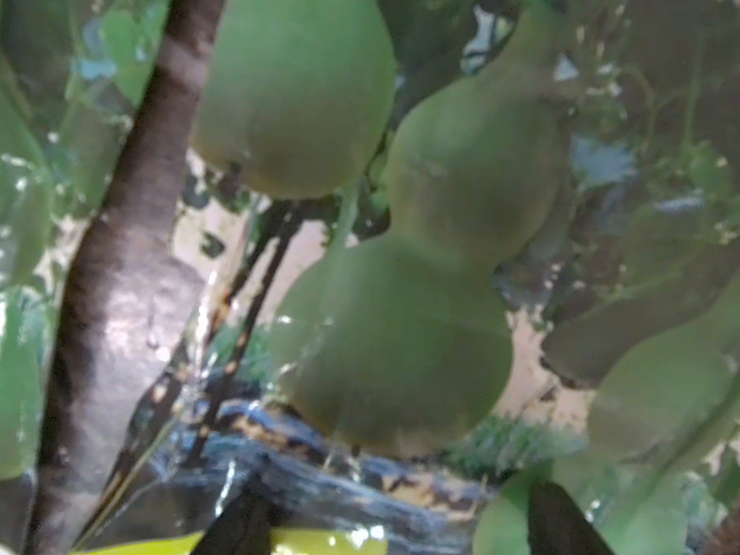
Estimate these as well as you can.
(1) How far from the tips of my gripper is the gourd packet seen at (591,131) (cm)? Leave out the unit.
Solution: 7.2
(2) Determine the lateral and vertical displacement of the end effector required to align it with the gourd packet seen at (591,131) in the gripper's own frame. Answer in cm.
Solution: 2.8 right, then 6.5 up
